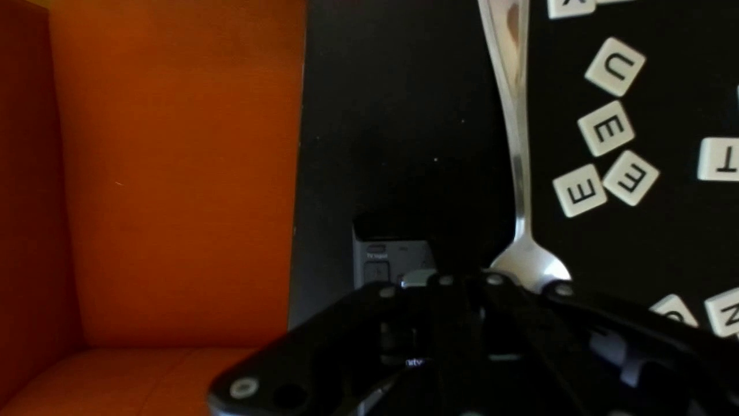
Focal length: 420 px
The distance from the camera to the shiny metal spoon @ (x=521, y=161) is 19 cm.
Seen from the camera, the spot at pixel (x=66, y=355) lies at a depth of 66 cm.
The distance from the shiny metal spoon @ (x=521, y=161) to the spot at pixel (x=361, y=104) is 8 cm.
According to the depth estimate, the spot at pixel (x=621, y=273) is 20 cm from the camera.
